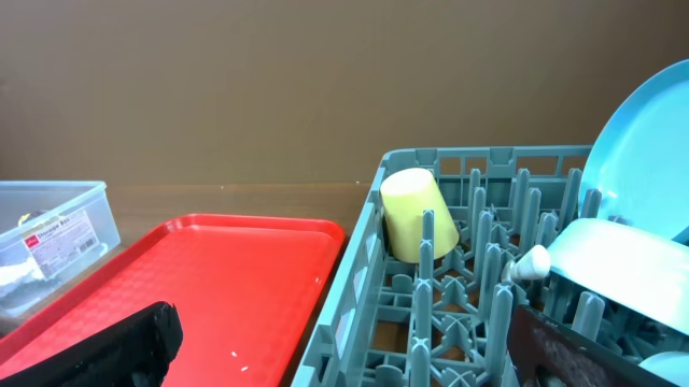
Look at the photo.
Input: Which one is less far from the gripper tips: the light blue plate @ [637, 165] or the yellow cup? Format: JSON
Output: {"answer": "yellow cup"}
